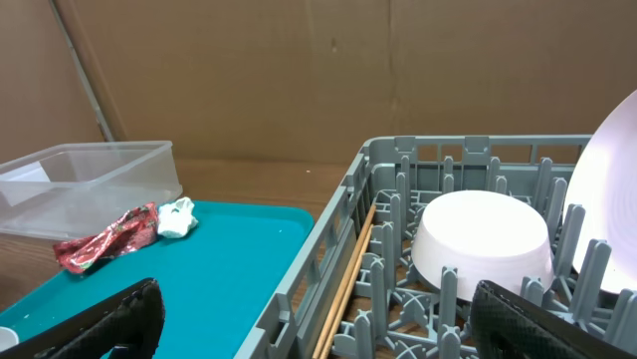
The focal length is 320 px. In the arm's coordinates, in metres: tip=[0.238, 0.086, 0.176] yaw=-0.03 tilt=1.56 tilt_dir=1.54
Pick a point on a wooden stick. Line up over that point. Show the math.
Wooden stick: at (348, 279)
Spot straight below the gripper: below the image
Gap right in the image: about 0.013 m
Gap up in the image: about 0.175 m
Image right, in the arm's axes = (cos(yaw), sin(yaw)) = (cos(-0.03), sin(-0.03)) = (1.000, -0.030)
Image up, in the arm's axes = (-sin(yaw), cos(yaw)) = (0.030, 1.000)
Move = gap right * image right + gap up * image up = 0.013 * (1.000, -0.030) + 0.175 * (0.030, 1.000) = (0.018, 0.175) m
Goal = tip + move = (0.238, 0.086) + (0.018, 0.175) = (0.256, 0.261) m
Distance to move = sqrt(0.018^2 + 0.175^2) = 0.176 m
Lined up already (within 0.02 m)? 0.176 >= 0.02, so no
